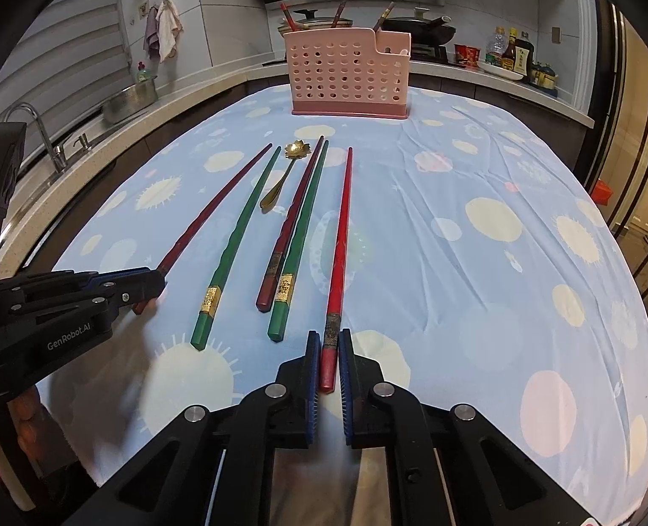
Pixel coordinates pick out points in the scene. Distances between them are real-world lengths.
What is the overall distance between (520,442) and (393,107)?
41.5 centimetres

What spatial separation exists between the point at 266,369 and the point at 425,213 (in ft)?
0.51

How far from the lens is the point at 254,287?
0.502ft

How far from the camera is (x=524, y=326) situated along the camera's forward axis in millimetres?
117

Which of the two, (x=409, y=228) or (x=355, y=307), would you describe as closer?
(x=355, y=307)

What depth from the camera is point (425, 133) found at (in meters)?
0.30

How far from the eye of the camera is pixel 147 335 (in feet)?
0.44

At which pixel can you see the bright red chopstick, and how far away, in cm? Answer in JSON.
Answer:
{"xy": [341, 228], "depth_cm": 17.8}

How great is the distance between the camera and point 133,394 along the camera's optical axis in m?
0.11

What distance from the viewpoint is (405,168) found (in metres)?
0.23

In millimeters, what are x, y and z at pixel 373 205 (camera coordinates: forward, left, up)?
(196, -38, 45)

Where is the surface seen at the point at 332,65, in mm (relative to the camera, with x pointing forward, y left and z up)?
(304, -10, 289)

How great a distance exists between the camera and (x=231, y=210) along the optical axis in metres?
0.21

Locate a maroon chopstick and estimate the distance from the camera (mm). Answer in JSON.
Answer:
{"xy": [293, 219], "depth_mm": 190}

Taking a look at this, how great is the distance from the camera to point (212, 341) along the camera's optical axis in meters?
0.13

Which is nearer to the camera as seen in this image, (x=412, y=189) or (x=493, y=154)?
(x=412, y=189)

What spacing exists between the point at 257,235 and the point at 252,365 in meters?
0.10

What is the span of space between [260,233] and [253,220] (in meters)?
0.02

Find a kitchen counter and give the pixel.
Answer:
(96,130)

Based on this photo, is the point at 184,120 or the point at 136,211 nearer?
the point at 136,211
